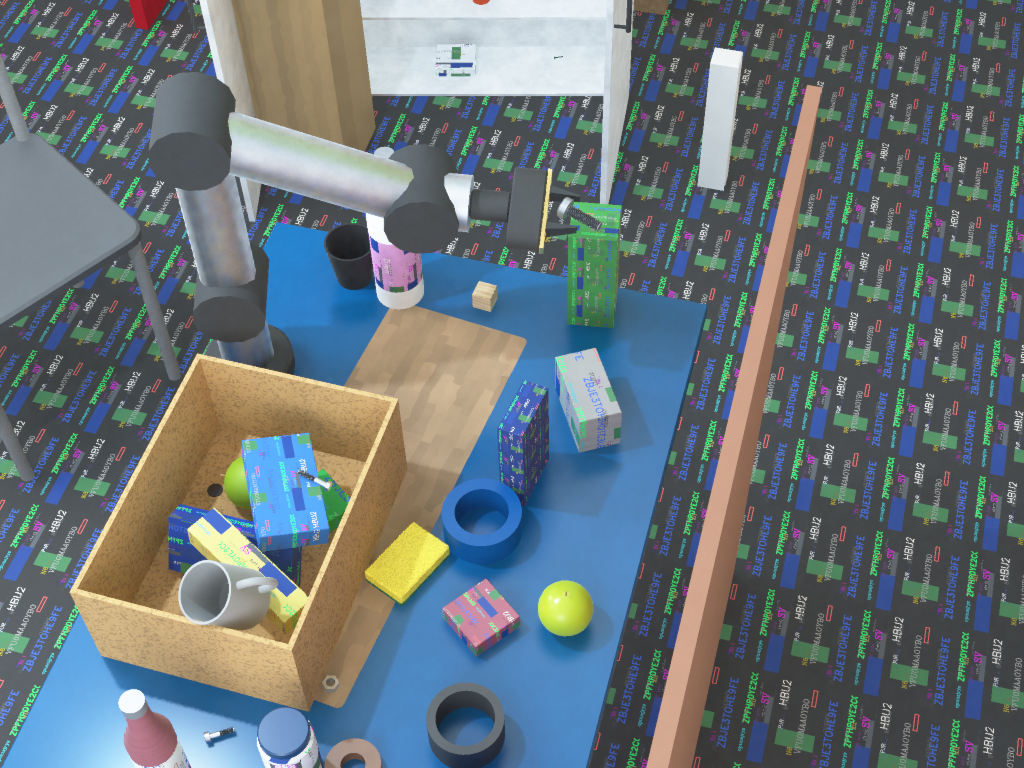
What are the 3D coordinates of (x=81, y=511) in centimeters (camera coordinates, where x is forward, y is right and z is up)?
(316.2, -88.8, -26.3)

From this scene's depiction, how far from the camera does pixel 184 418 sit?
2.150 m

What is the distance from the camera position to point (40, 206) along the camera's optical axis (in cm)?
305.8

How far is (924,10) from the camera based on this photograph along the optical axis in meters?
4.079

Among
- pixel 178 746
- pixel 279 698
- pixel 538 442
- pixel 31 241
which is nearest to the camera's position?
pixel 178 746

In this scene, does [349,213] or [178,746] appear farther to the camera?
[349,213]

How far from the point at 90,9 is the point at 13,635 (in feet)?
6.273

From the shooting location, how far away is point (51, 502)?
3.177 meters

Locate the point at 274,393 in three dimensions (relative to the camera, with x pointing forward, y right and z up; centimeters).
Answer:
(217.2, -33.7, -1.3)

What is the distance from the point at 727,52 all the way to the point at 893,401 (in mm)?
853

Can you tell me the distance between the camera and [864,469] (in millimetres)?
3184

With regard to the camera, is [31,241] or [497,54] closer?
[31,241]

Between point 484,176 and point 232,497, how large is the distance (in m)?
1.742

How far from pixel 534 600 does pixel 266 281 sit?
1.971 feet

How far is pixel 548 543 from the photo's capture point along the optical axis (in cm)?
215.8

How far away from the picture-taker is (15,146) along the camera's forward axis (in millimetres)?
3166

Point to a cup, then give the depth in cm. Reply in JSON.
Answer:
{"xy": [350, 255], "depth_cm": 247.2}

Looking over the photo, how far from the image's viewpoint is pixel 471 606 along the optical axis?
2.067 metres
